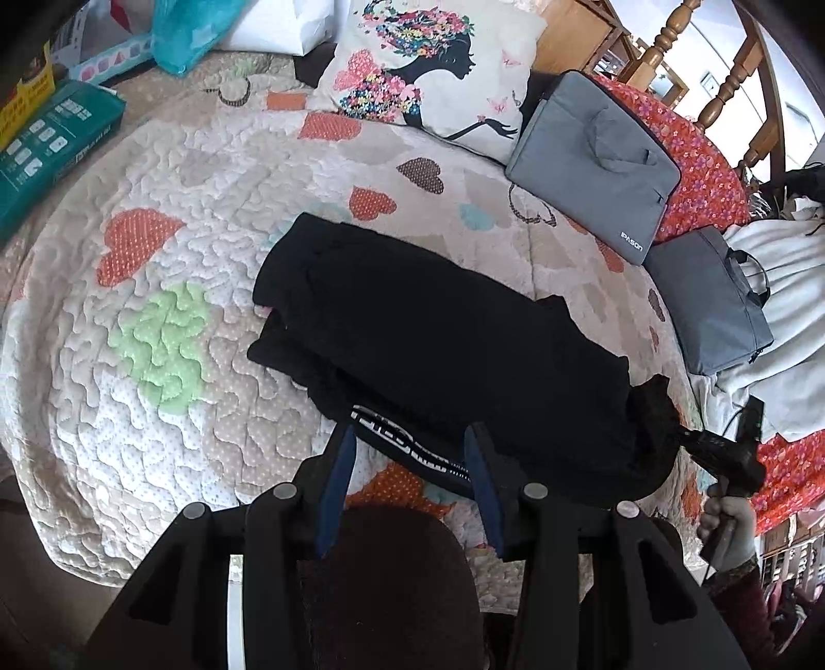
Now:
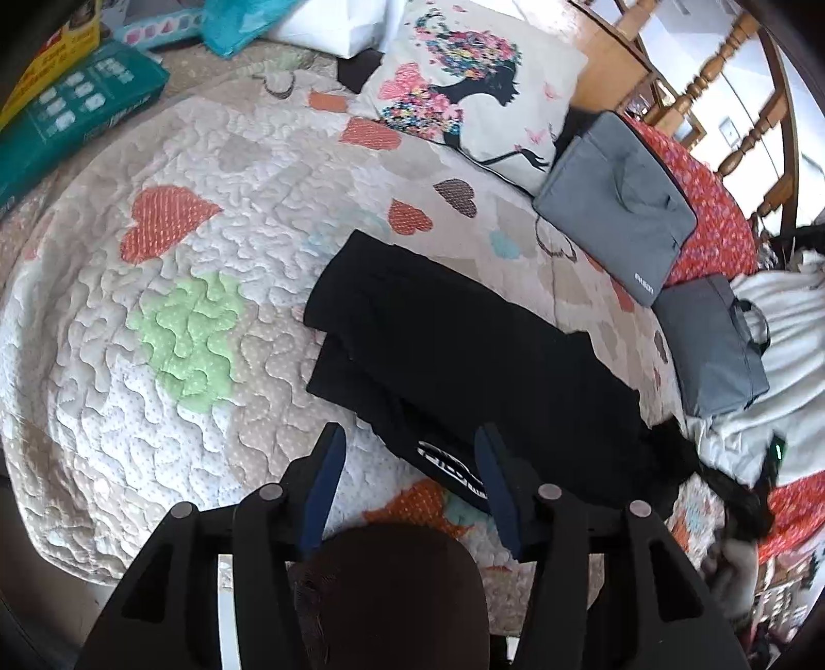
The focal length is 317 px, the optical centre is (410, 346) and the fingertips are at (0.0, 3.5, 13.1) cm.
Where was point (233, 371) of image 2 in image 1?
[204, 373]
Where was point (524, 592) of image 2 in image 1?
[518, 576]
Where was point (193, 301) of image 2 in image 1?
[164, 313]
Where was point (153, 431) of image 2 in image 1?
[139, 436]
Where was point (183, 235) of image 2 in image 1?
[152, 254]
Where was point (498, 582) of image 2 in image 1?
[492, 559]
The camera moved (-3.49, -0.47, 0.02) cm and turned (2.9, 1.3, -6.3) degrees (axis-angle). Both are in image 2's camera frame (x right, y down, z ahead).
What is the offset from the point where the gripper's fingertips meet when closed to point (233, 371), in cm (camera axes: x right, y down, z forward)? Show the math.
In image 1: (204, 373)
Lens distortion: too large to triangulate
Depth ~ 18.3 cm
Right of the camera ~ -11.5 cm
Down from the camera ~ 1.7 cm
From the fingertips = (right, down, depth) - fingertips = (-11.5, 1.7, 18.3) - (0.0, 3.5, 13.1) = (-11.5, -1.8, 5.2) cm
Between the fingers? no
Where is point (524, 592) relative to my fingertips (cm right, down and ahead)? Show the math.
In image 1: (518, 576)
Lens distortion: too large to triangulate
Depth ~ 22.5 cm
Right of the camera ~ 11.2 cm
Down from the camera ~ 24.2 cm
From the fingertips = (right, down, depth) - fingertips = (11.2, 24.2, 22.5) - (0.0, 3.5, 13.1) = (11.2, 20.7, 9.4) cm
Between the fingers? no
